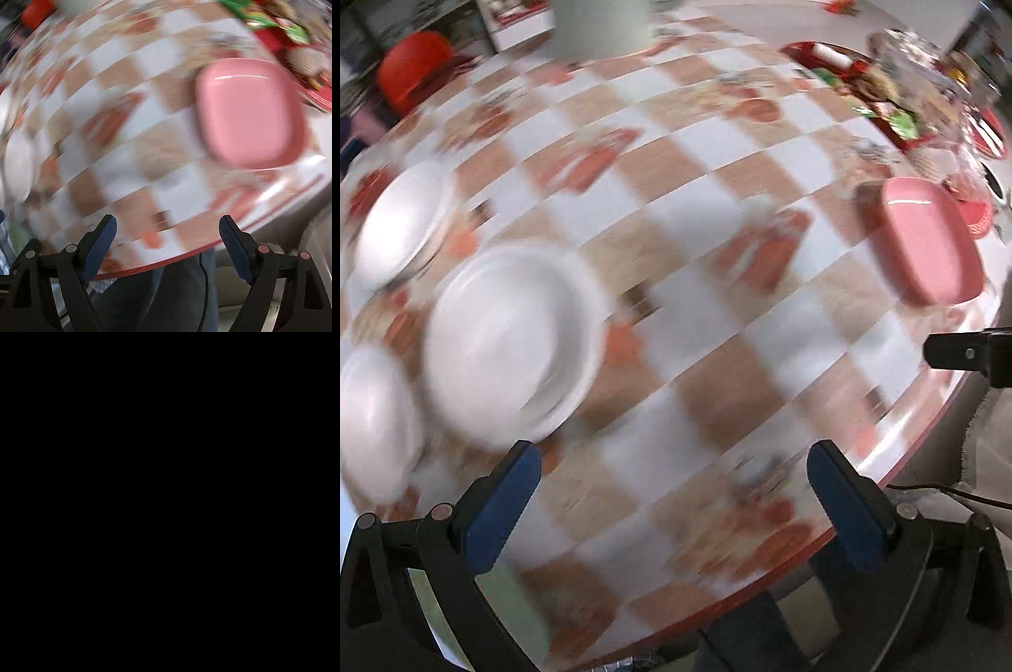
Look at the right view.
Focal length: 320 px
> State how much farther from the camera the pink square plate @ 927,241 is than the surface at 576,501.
~6.0 centimetres
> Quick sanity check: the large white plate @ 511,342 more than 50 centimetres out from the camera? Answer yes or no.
no
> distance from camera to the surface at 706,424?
~22.5 centimetres
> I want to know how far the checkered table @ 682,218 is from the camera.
~25.6 centimetres
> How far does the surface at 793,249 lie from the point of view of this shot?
~25.5 centimetres
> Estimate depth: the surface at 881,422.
~23.0 centimetres
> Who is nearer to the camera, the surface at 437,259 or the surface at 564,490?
the surface at 564,490
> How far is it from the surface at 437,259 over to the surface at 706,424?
~29.1 centimetres
